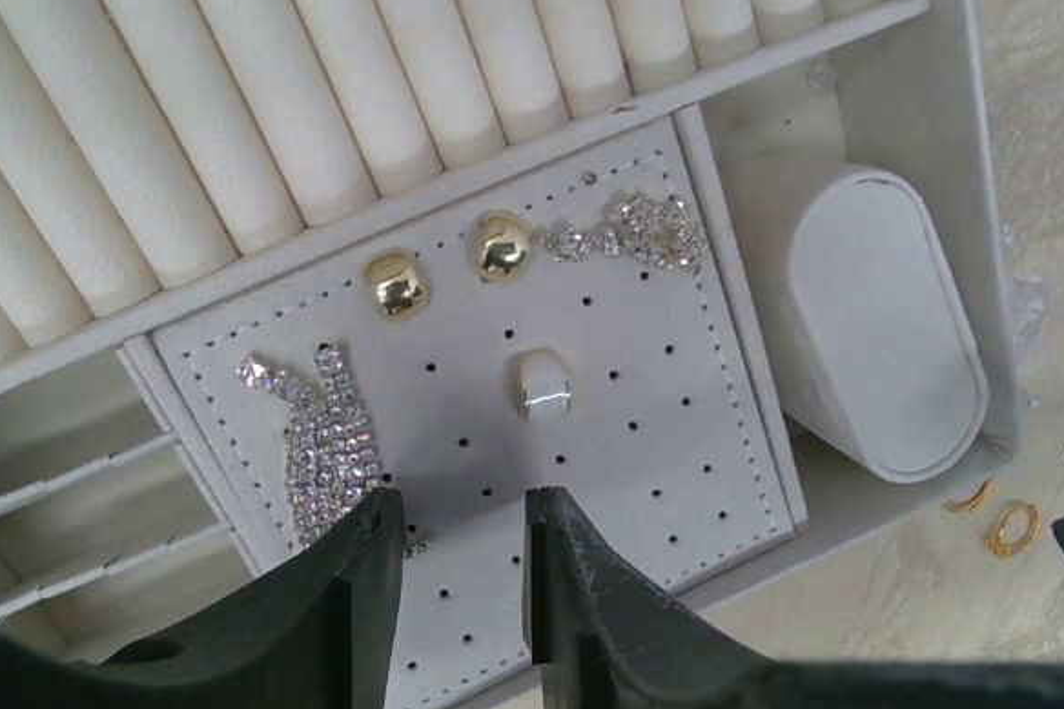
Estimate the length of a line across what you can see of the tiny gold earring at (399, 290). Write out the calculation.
True size ≈ 1.2 cm
Edge pixels: (383, 254), (411, 318)
Size in the image = √((411 - 383)² + (318 - 254)²) = 70 px
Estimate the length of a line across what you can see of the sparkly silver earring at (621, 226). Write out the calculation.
True size ≈ 1.1 cm
Edge pixels: (619, 256), (625, 196)
Size in the image = √((625 - 619)² + (256 - 196)²) = 60 px
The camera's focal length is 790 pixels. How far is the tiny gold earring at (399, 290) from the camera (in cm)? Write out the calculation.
Depth = focal length × true size / size in the image = 790 × 1.2 / 70 = 13.5 cm
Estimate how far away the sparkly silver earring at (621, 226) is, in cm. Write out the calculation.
Depth = focal length × true size / size in the image = 790 × 1.1 / 60 = 14.5 cm
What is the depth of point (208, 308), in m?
0.137
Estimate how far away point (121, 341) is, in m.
0.133
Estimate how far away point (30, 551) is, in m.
0.175
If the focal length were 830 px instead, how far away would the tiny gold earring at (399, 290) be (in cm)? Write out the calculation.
Depth = focal length × true size / size in the image = 830 × 1.2 / 70 = 14.2 cm
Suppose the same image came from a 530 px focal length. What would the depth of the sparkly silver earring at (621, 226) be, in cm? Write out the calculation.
Depth = focal length × true size / size in the image = 530 × 1.1 / 60 = 9.7 cm
